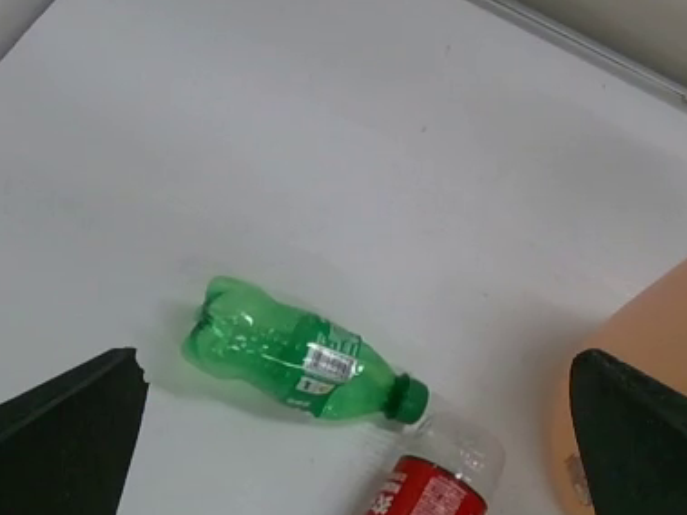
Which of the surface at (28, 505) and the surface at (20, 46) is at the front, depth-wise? The surface at (28, 505)
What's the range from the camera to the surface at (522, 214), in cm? 56.8 cm
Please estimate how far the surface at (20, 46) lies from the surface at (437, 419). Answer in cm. 41.2 cm
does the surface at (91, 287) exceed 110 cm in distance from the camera No
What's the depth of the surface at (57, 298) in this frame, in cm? 47.3 cm
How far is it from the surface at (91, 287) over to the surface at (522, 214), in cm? 32.9 cm
